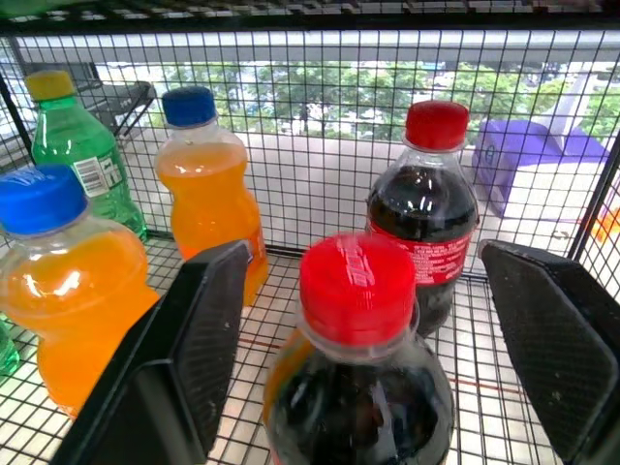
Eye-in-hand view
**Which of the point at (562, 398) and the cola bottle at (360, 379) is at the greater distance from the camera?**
The cola bottle at (360, 379) lies farther out.

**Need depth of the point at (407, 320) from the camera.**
The depth is 4in.

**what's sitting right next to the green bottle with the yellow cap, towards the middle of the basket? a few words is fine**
an orange drink bottle

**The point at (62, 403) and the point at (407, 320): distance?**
Around 6in.

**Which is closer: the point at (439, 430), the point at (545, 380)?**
The point at (545, 380), it seems.

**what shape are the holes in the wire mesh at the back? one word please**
square

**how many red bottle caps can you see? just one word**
two

